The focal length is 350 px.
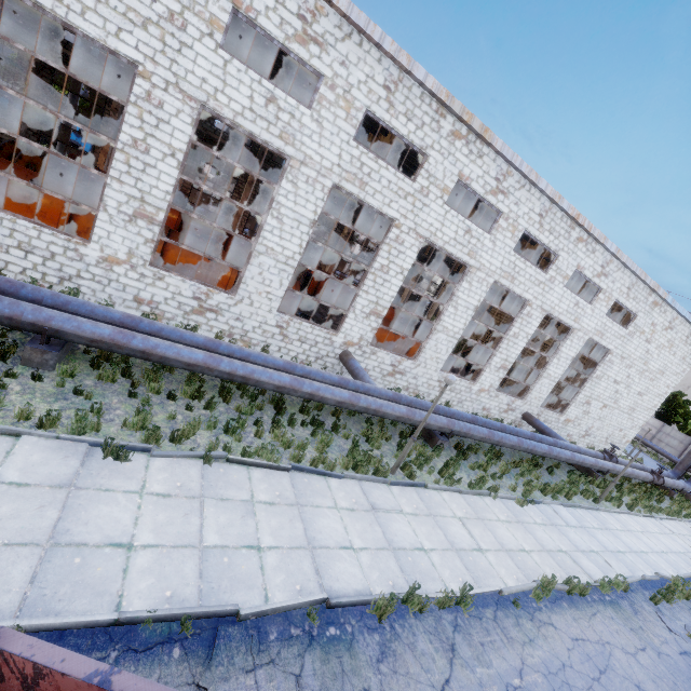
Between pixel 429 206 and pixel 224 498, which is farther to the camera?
pixel 429 206

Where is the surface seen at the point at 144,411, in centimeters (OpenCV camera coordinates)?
(-415, 137, 712)

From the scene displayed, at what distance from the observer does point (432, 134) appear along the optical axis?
41.2 feet

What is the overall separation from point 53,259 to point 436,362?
50.6 ft

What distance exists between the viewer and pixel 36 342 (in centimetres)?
739

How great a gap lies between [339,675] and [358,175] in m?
13.0

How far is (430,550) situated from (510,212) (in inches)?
541

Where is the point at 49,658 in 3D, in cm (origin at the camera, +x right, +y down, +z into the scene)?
(-114, 121, 133)

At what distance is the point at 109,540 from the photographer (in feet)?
16.6

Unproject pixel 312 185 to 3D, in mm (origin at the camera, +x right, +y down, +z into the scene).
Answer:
(-1136, -5529, 11914)

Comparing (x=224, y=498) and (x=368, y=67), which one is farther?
(x=368, y=67)

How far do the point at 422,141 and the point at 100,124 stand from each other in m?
23.0

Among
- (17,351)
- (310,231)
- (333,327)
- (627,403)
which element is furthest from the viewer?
(627,403)

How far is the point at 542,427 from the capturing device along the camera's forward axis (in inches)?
803

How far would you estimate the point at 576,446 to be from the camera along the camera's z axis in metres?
19.1

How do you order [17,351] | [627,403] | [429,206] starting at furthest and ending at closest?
[627,403]
[429,206]
[17,351]

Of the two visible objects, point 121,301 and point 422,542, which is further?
point 121,301

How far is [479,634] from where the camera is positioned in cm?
656

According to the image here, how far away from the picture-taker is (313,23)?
10078mm

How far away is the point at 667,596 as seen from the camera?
35.8ft

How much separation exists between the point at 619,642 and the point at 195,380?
1237cm

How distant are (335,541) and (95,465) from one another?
4.64 meters

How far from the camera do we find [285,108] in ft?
35.2
